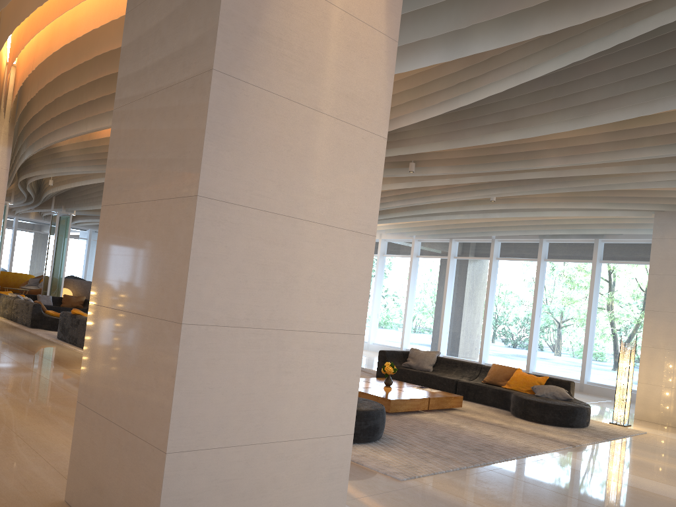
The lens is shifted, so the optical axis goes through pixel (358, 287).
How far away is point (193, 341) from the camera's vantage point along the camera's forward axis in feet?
9.41

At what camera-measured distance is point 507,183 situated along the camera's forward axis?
31.1 feet

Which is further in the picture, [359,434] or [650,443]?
[650,443]

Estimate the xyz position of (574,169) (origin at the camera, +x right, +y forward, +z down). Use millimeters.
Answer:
(2952, 8012, -1605)

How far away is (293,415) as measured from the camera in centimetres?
333

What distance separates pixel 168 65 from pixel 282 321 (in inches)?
60.9

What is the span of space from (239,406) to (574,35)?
3.75m

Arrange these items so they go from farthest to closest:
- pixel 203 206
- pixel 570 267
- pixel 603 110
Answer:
pixel 570 267 > pixel 603 110 > pixel 203 206

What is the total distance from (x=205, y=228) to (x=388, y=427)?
4.67 meters

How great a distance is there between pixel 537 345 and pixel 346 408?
11684 millimetres

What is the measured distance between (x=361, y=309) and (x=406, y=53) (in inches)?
105

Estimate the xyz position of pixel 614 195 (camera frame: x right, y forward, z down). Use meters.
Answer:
(4.23, 9.66, -1.51)

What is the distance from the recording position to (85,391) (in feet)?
11.9

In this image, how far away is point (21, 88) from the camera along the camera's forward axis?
31.9 ft

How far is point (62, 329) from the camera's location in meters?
11.7

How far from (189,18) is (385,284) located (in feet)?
50.3

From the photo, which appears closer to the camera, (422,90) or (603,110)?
(603,110)

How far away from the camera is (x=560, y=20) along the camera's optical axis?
4092 mm

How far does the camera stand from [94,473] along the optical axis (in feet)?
11.1

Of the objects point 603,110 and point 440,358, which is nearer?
point 603,110

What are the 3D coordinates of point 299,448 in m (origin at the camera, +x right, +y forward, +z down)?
(-0.34, 3.37, 0.93)

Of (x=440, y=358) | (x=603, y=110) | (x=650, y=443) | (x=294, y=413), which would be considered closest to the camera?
(x=294, y=413)

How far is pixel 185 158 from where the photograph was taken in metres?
2.96
